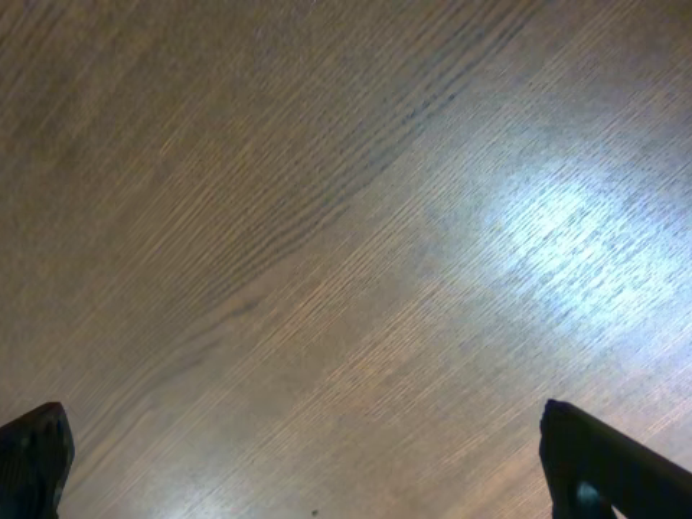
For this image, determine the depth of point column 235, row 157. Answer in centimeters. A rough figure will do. 25 centimeters.
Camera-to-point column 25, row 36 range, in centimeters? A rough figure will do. 21 centimeters.
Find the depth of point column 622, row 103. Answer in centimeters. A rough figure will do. 27 centimeters.
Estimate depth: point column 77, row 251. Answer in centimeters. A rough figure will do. 25 centimeters.
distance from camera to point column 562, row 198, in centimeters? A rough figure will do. 28 centimeters.
